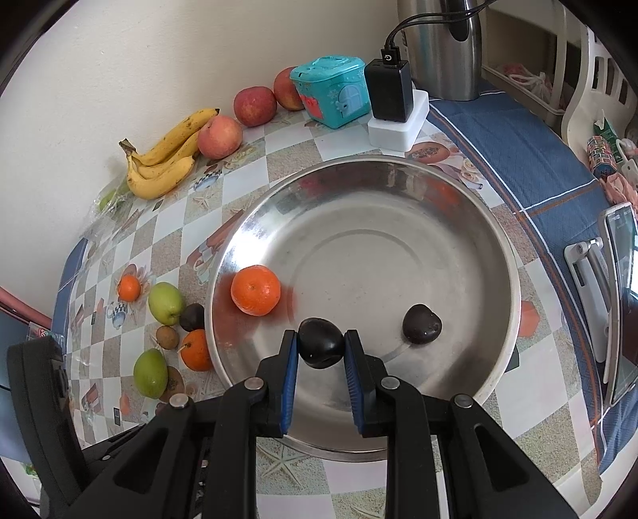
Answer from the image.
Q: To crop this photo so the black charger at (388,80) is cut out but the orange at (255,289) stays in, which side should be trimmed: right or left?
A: right
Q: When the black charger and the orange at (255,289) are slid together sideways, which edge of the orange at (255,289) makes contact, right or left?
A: right
